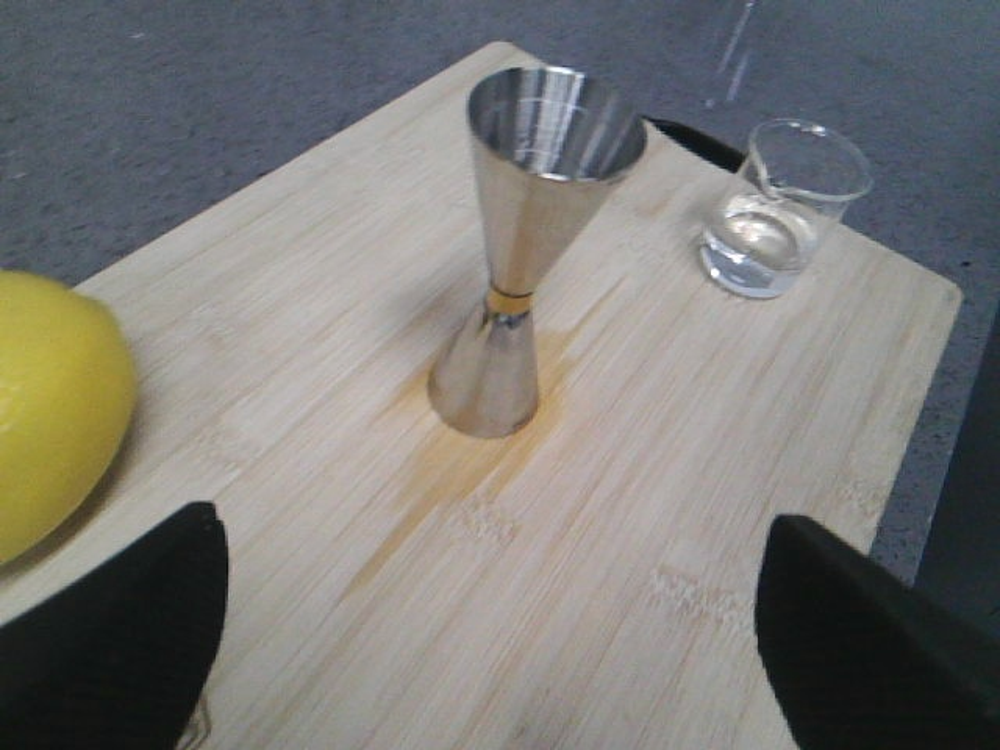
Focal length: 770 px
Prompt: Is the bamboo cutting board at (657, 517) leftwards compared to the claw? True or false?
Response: false

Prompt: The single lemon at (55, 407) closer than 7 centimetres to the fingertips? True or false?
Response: false

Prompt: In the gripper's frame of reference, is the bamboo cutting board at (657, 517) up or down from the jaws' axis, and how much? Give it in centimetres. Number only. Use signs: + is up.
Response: -7.2

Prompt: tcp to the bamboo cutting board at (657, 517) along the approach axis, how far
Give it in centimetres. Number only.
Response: 12.2

